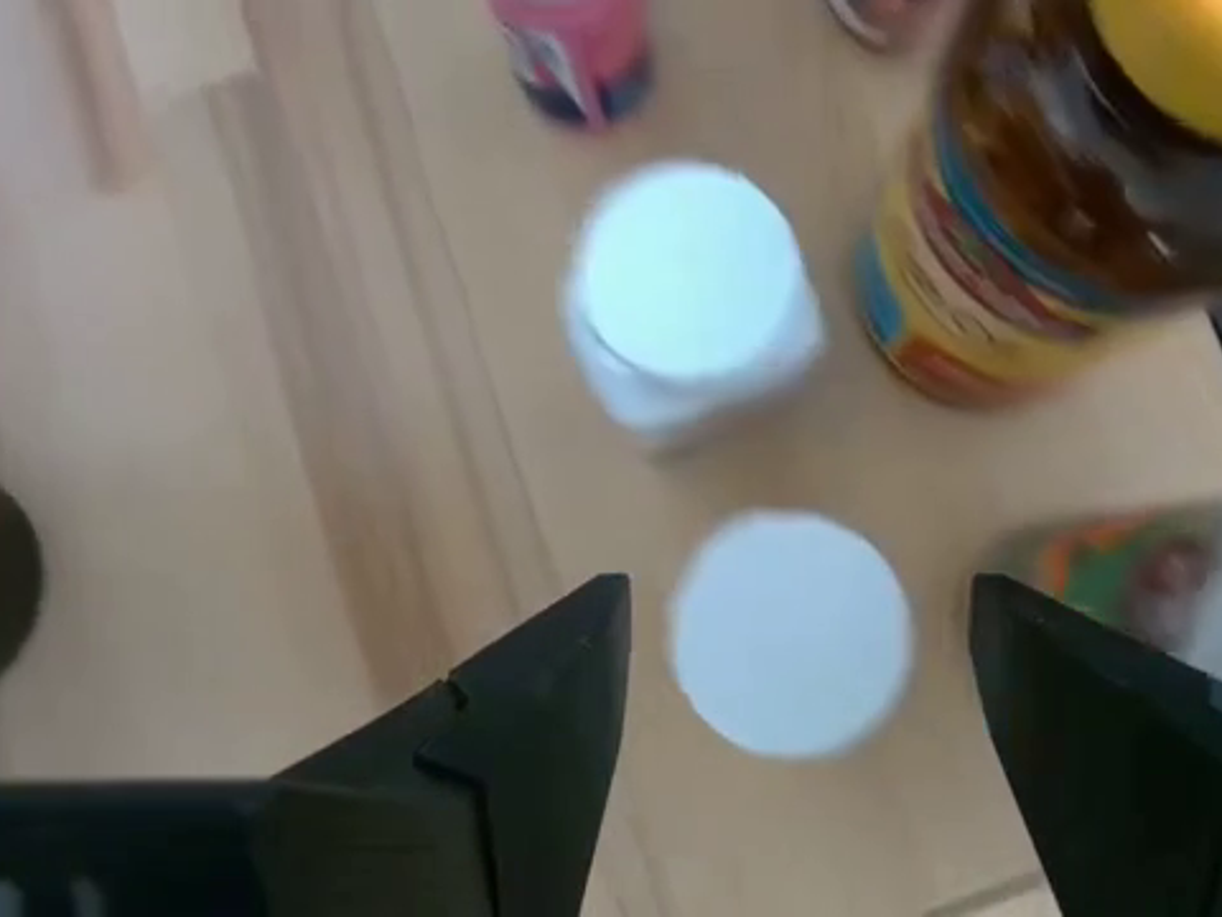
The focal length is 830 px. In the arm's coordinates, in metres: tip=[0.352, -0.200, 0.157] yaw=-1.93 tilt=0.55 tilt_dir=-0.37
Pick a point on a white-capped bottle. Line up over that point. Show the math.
White-capped bottle: pixel (787, 632)
Spot straight below the gripper: (786, 607)
Error right in the picture ≈ 0.000 m
Error up in the picture ≈ -0.005 m
Picture right, in the arm's axes = (cos(yaw), sin(yaw)) = (cos(-1.93), sin(-1.93)) = (-0.352, -0.936)
Picture up, in the arm's axes = (-sin(yaw), cos(yaw)) = (0.936, -0.352)
Move = error right · picture right + error up · picture up = 0.000 · (-0.352, -0.936) + (-0.005) · (0.936, -0.352) = (-0.005, 0.002) m
Goal = tip + move = (0.352, -0.200) + (-0.005, 0.002) = (0.347, -0.198) m
Length of the move = √((-0.005)² + 0.002²) = 0.005 m
Lined up before the move (within 0.02 m)? 0.005 < 0.02, so yes
